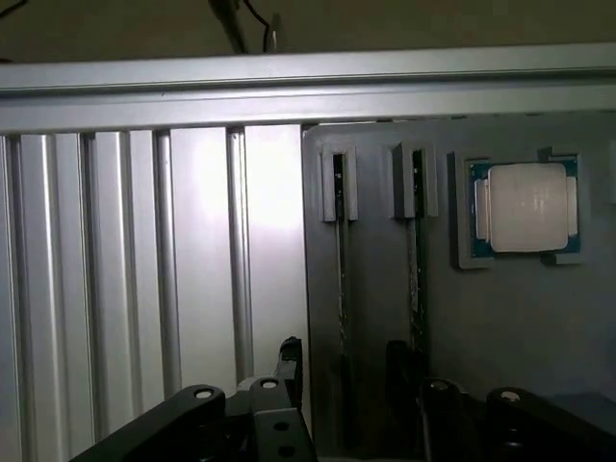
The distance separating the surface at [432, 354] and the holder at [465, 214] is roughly 0.07 metres.
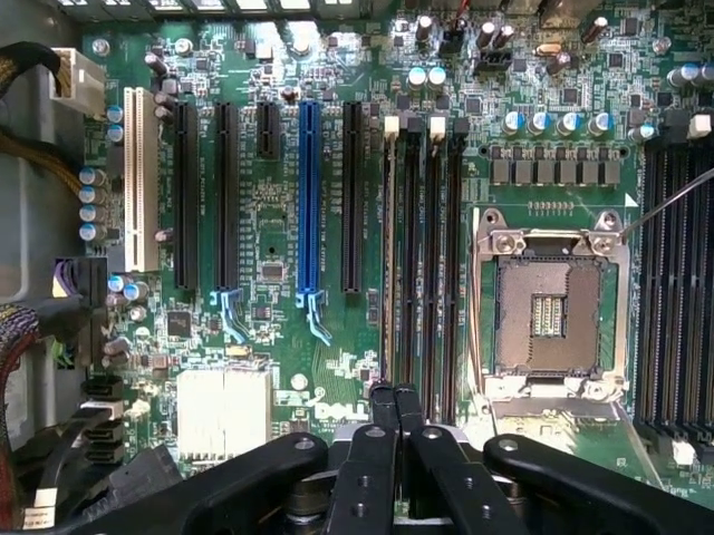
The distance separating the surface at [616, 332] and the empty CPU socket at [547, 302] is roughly 0.04 metres.
